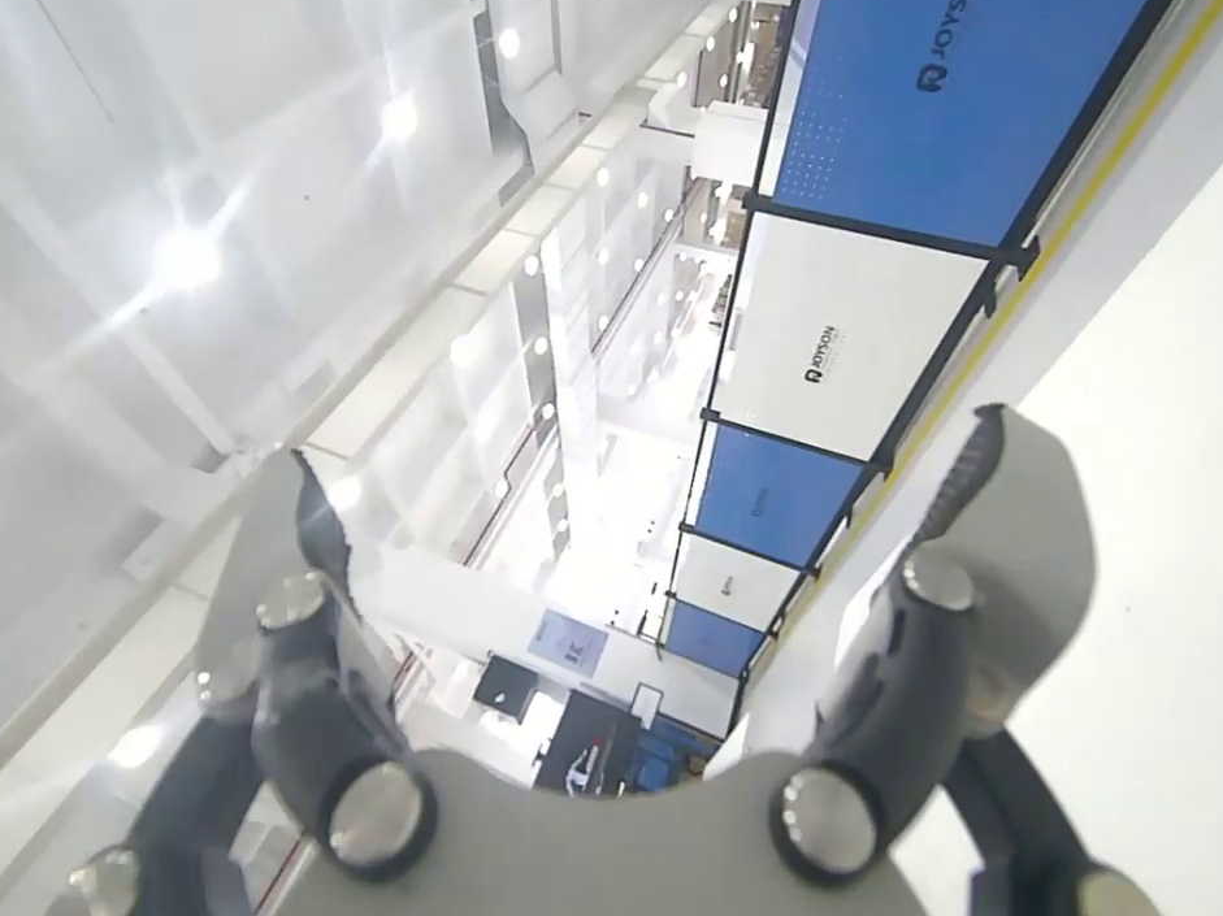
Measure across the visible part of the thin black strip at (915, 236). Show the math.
Physical span ≈ 111.4 cm
Opposite edges: (744, 200), (1019, 259)
Span in pixels = √((1019 - 744)² + (259 - 200)²) = 281 px
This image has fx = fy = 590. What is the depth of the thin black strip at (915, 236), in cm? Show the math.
Depth = focal length × physical span / span in pixels = 590 × 111.4 / 281 = 233.9 cm
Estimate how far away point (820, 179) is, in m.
2.25
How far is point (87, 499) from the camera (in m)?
3.05
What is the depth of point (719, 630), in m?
4.44
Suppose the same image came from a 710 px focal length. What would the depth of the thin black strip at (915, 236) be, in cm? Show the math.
Depth = focal length × physical span / span in pixels = 710 × 111.4 / 281 = 281.5 cm
